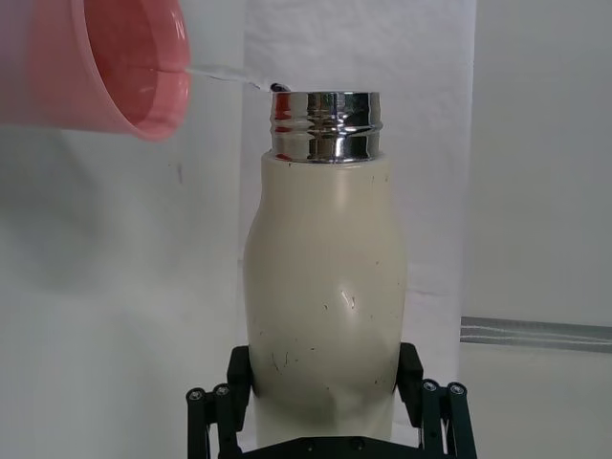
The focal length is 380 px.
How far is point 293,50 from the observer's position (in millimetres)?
539

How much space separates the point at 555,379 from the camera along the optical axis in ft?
2.447

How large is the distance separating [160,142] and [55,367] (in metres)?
0.176

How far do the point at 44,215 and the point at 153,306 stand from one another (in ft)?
0.409

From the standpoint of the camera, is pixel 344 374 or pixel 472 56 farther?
pixel 472 56

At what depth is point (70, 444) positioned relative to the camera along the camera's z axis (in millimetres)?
214

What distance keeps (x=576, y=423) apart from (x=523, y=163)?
532 millimetres

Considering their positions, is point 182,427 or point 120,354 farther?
point 182,427

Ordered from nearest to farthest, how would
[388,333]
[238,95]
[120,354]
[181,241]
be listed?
[388,333]
[120,354]
[181,241]
[238,95]

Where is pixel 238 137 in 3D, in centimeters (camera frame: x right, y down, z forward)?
(-9.1, -12.5, 48.0)

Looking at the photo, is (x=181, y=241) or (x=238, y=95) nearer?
(x=181, y=241)

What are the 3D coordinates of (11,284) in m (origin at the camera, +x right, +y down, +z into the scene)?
(-0.140, 0.023, 0.176)

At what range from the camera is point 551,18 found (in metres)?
0.709

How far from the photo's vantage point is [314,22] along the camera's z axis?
1.751 ft

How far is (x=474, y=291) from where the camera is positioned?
756 millimetres

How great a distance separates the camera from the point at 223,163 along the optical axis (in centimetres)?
43.2

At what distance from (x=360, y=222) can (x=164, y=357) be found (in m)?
0.256

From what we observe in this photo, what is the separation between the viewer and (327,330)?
0.450ft

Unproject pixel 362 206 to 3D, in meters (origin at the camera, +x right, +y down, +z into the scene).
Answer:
(0.018, -0.010, 0.130)

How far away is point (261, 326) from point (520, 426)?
0.840 meters

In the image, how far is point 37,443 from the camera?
0.633 ft

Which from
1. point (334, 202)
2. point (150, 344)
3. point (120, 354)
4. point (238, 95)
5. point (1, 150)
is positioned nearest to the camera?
point (334, 202)

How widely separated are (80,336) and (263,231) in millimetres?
155
